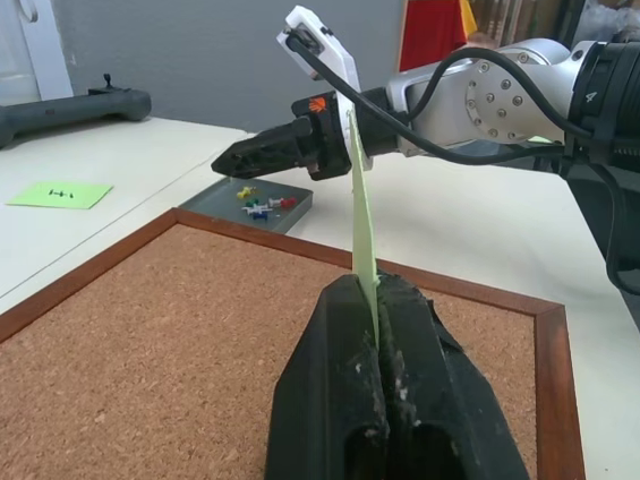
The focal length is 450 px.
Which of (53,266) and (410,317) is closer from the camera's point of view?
(410,317)

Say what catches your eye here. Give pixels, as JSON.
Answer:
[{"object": "thin green note", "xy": [359, 221]}]

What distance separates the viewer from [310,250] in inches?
12.49

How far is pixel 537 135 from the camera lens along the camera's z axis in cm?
27.8

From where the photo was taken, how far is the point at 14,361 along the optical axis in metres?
0.217

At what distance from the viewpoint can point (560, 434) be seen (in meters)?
0.194

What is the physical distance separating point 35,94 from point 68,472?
616 mm

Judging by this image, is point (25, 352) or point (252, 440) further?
point (25, 352)

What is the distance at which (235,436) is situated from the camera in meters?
0.186

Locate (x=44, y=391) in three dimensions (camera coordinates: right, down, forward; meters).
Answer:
(-0.126, 0.069, 0.202)

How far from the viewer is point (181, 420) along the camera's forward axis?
19.2 cm

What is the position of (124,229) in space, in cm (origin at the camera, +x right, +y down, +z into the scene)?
(-16.0, -0.9, 36.5)

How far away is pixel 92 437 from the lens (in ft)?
0.599

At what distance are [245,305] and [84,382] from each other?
0.299 feet

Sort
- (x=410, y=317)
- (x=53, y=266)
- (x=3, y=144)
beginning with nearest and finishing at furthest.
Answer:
1. (x=410, y=317)
2. (x=53, y=266)
3. (x=3, y=144)

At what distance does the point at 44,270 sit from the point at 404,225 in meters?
0.276

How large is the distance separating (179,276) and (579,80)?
0.264 m

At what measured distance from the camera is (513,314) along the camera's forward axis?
0.879ft
